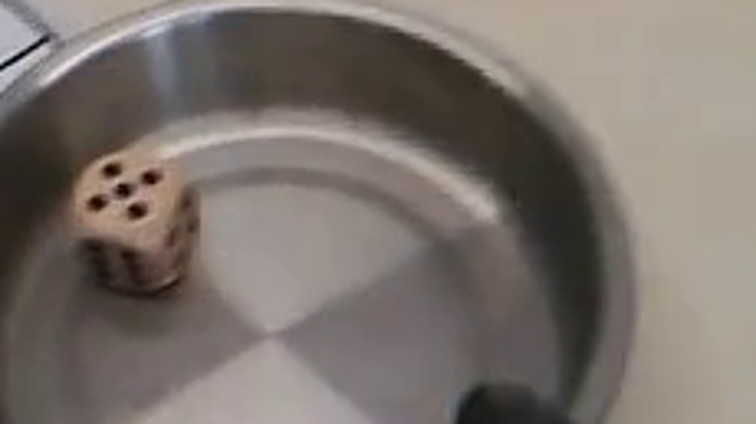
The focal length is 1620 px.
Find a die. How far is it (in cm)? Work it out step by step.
Position in the image: (136, 205)
Edge pixels: (136, 149), (136, 294)
Apparent size = 294 - 149 = 145 px
Actual size ≈ 4.0 cm
Distance = focal length · actual size / apparent size = 1620 · 4.0 / 145 = 44.7 cm
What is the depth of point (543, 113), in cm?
41.9
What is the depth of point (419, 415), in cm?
41.6
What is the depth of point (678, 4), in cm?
49.1
